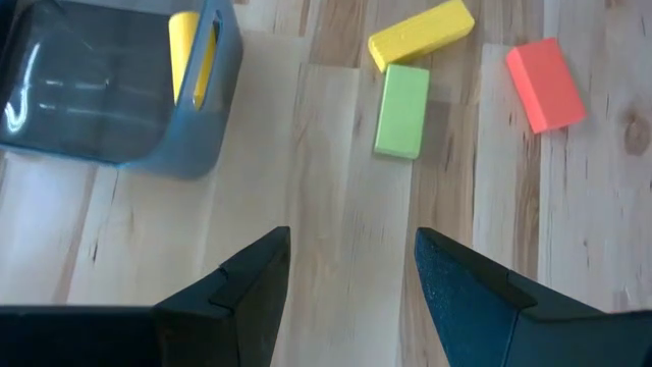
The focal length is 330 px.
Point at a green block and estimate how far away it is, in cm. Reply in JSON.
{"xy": [401, 117], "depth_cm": 22.0}
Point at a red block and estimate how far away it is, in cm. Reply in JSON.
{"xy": [542, 76], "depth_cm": 22.0}
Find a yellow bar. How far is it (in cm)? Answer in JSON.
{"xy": [440, 25], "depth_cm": 22.8}
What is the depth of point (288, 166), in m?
0.229
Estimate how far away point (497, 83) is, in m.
0.234
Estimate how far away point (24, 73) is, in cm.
24.5
